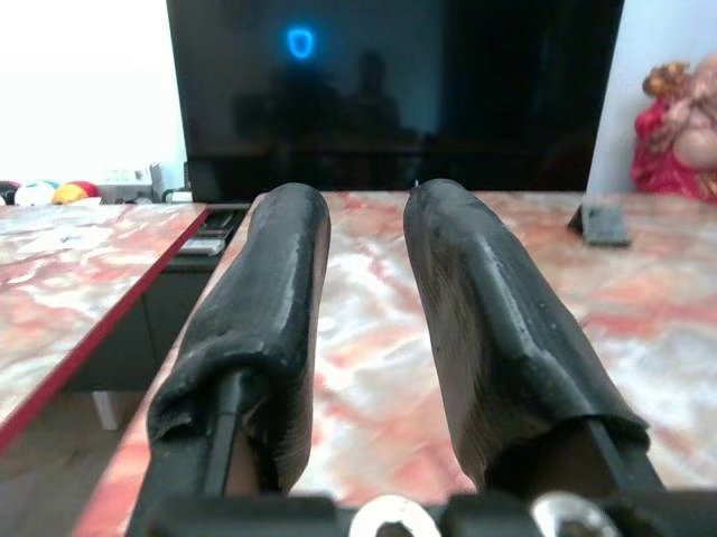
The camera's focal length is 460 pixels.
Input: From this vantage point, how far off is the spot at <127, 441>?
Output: 30.2 cm
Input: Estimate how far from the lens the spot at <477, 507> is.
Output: 5.5 cm
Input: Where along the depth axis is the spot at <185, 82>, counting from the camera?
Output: 102.5 cm
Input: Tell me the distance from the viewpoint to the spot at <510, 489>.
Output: 7.8 cm
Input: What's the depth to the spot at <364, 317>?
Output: 44.6 cm
